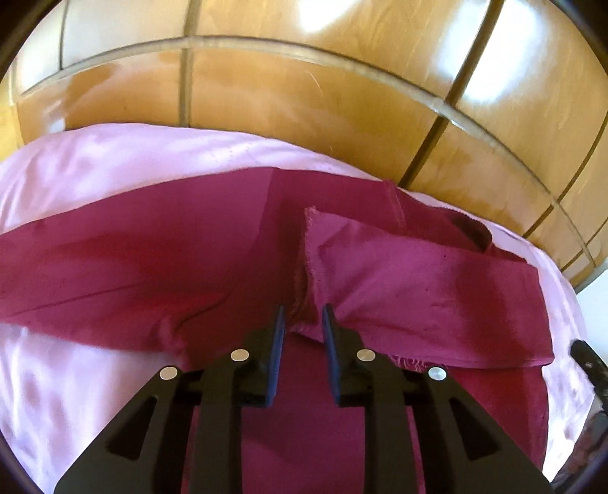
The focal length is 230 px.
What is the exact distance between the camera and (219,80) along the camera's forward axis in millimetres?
254

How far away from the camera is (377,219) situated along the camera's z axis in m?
0.20

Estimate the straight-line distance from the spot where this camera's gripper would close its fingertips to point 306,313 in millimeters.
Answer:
2

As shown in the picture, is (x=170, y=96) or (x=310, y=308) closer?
(x=310, y=308)

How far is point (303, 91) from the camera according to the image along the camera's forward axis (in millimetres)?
271

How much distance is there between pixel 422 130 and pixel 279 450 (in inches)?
15.76

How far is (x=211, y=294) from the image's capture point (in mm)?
130

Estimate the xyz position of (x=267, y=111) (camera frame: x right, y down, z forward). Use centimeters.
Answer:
(-5.5, -20.5, 29.6)

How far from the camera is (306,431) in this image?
0.10 meters

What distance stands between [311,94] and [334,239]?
0.800 ft

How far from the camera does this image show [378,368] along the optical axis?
7.1cm

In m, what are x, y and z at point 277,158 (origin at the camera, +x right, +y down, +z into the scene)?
(-0.031, -0.102, 0.241)

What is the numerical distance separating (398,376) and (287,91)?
0.34 metres

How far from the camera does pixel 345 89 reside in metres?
0.26

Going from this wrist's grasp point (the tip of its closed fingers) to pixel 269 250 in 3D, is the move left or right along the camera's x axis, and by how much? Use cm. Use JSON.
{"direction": "left", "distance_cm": 2.5}

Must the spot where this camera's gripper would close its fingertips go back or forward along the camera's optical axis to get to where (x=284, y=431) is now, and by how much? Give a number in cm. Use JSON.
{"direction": "back", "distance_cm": 3.6}

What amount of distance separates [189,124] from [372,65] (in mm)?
292

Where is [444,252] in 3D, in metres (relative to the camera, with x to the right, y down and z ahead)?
(0.112, 0.001, 0.165)

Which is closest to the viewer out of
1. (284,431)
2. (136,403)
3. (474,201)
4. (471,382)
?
(136,403)

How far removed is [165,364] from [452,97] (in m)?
0.43

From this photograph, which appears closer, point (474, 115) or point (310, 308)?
point (310, 308)

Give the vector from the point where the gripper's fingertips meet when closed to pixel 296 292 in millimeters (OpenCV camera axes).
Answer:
(-5, -9, 12)

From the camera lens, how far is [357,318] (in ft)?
0.46

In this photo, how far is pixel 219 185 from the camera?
7.23 inches

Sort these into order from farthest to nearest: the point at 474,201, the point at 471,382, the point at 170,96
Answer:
the point at 474,201 > the point at 170,96 > the point at 471,382

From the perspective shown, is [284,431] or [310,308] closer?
[284,431]

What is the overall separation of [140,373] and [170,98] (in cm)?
37.8
